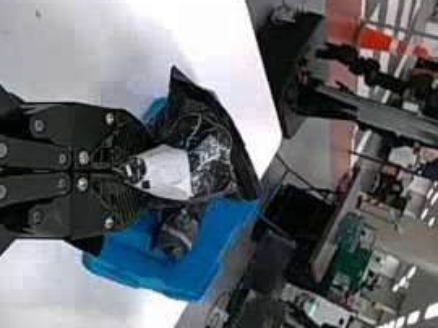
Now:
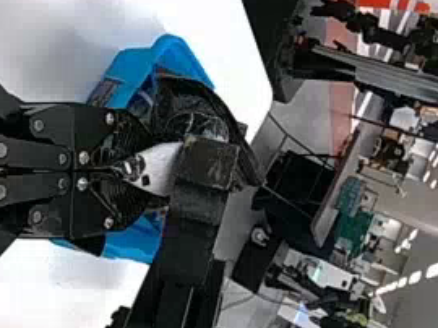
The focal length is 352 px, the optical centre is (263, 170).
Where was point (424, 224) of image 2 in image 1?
[422, 262]
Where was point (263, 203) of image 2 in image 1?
[263, 235]
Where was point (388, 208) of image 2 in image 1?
[387, 244]
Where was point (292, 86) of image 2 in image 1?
[296, 123]
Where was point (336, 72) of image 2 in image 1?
[338, 111]
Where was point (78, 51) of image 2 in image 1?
[123, 98]
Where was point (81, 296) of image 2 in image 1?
[100, 322]
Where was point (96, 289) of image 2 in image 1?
[113, 316]
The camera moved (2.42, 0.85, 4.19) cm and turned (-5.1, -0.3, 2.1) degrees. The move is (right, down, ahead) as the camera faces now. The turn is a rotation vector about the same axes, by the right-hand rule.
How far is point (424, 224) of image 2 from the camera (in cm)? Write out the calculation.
Same point in image 1: (422, 262)
Lens distortion: small
Without the rotation = (422, 262) rotated by (5.1, 0.3, -2.1) degrees = (424, 224)
Shift in x = 424 − 424 = 0 px, too small to triangulate
Depth by eye ≈ 671.5 cm
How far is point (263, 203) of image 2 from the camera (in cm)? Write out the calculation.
Same point in image 1: (263, 235)
Lens distortion: small
Without the rotation = (263, 235) rotated by (5.1, 0.3, -2.1) degrees = (267, 203)
Shift in x = 267 − 263 = 4 px, too small to triangulate
Depth by eye ≈ 303.5 cm
